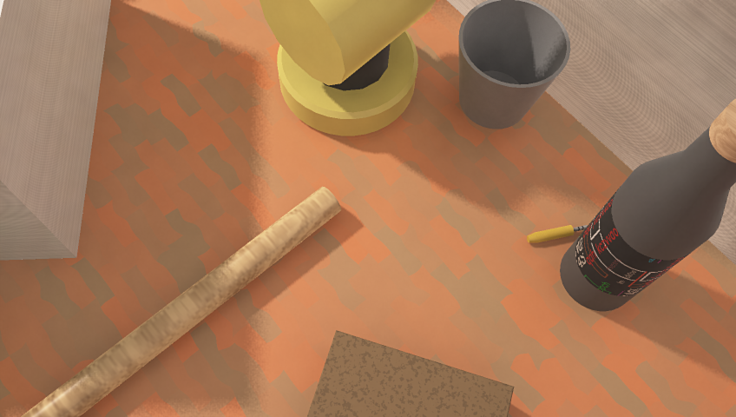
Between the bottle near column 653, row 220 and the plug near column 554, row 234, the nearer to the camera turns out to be the bottle.
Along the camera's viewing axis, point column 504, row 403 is 46 centimeters out.
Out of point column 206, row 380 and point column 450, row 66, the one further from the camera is point column 450, row 66.
